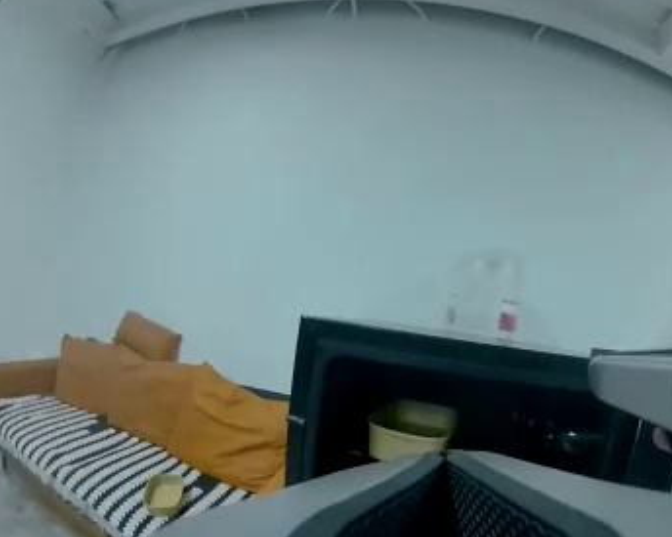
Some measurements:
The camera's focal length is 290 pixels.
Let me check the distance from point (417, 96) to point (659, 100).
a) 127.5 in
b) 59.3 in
b
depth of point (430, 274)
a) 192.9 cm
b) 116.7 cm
b
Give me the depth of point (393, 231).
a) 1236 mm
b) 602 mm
a
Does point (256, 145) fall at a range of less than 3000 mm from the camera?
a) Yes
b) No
a
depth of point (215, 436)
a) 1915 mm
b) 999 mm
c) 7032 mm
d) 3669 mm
b
